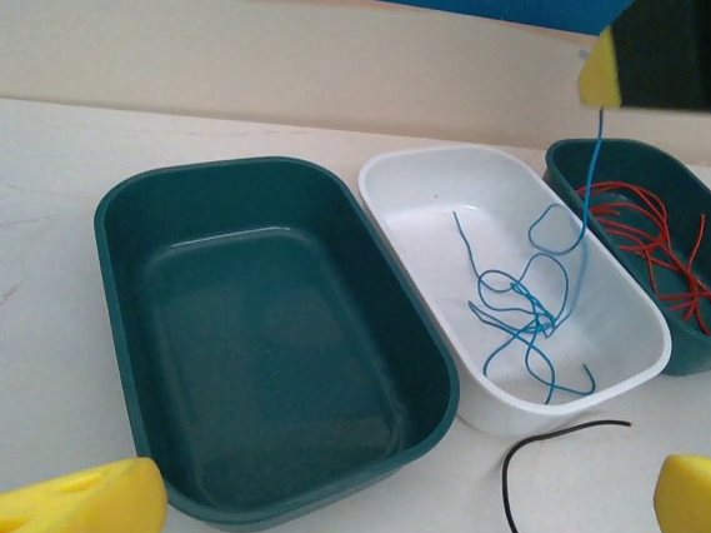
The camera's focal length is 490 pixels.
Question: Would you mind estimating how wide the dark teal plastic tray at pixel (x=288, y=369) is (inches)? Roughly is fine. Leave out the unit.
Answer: 7

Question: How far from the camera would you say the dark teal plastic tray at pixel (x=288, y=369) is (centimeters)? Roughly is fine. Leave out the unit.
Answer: 32

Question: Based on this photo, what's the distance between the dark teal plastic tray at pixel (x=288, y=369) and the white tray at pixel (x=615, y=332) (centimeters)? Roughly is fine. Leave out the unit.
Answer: 24

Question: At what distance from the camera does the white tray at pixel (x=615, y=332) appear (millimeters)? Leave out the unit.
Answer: 371

